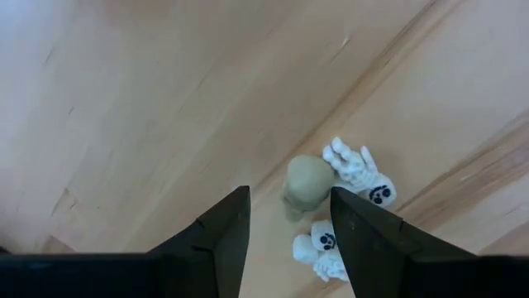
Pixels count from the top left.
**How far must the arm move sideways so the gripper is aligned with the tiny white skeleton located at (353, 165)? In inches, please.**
1.0 in to the right

